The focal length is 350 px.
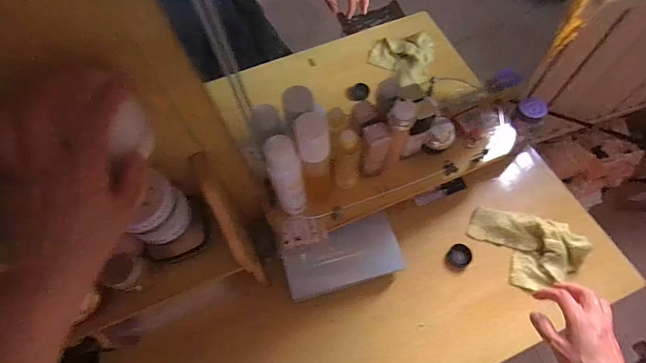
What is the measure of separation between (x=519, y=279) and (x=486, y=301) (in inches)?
2.77

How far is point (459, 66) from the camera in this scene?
796mm

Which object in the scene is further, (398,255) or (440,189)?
(440,189)

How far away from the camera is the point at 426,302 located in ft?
1.876

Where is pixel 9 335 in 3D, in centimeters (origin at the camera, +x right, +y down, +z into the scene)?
(-27.9, 13.7, 31.3)

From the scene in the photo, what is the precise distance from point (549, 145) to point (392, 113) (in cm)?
82.8

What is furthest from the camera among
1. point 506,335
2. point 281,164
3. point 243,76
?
point 243,76

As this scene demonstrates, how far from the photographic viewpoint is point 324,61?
0.829 meters

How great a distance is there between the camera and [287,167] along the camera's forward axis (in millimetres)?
449

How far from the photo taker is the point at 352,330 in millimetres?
578

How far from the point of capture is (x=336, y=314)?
58.7 cm

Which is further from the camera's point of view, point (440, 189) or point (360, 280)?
point (440, 189)

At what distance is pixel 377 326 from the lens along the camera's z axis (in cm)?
57.5

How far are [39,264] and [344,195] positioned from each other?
15.08 inches

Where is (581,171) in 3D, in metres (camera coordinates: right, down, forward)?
(0.760, -0.030, 1.036)

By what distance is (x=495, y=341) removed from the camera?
21.35 inches

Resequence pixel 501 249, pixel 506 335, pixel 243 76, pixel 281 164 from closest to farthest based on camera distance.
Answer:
pixel 281 164 → pixel 506 335 → pixel 501 249 → pixel 243 76

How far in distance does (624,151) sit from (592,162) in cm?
7.7

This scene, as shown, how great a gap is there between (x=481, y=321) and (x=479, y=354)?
50mm

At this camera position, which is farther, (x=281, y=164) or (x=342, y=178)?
(x=342, y=178)

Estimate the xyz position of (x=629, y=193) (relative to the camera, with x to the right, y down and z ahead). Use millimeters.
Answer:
(1095, 41, 1259)

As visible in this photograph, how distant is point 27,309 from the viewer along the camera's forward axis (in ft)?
1.074

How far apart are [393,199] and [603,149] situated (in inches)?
31.97
